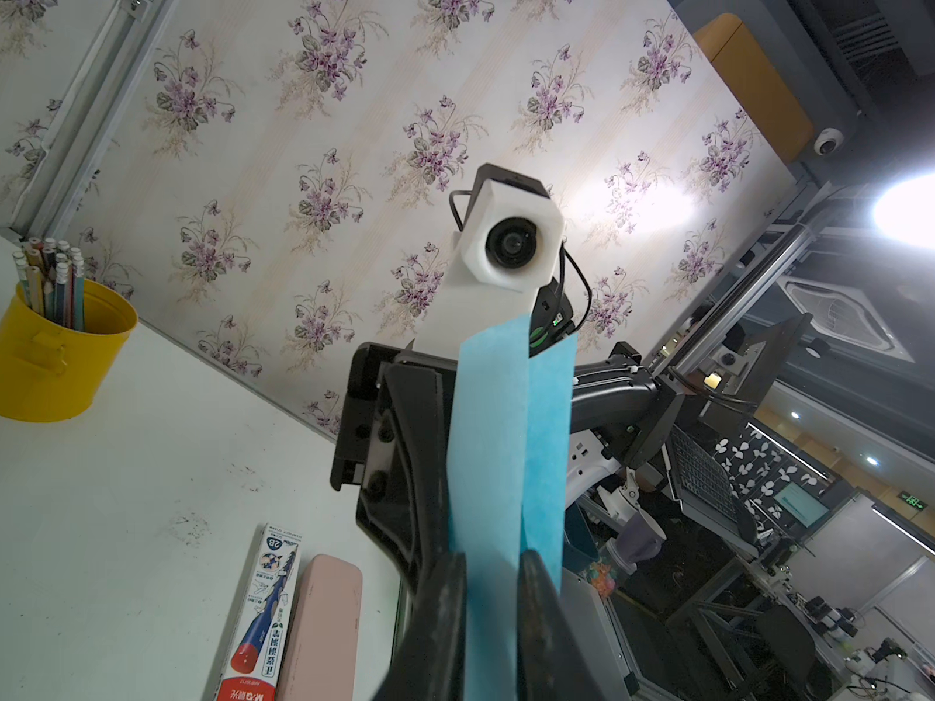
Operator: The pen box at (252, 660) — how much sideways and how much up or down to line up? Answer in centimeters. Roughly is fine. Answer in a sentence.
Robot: Shift it 23 centimetres to the left and 33 centimetres down.
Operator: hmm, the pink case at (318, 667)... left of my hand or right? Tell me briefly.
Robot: Easy: left.
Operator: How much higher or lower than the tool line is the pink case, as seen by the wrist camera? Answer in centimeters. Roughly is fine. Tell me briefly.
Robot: 36 centimetres down.
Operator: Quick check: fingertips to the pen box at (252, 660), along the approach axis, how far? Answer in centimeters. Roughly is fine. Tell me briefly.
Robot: The pen box at (252, 660): 14 centimetres.
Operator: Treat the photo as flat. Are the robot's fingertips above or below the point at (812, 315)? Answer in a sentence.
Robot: In the photo, the robot's fingertips are below the point at (812, 315).
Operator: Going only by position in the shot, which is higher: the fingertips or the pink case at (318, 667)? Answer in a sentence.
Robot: In the shot, the fingertips appear higher than the pink case at (318, 667).
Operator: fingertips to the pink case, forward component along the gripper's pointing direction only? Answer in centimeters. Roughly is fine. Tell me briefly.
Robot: Roughly 15 centimetres ahead of the tips.
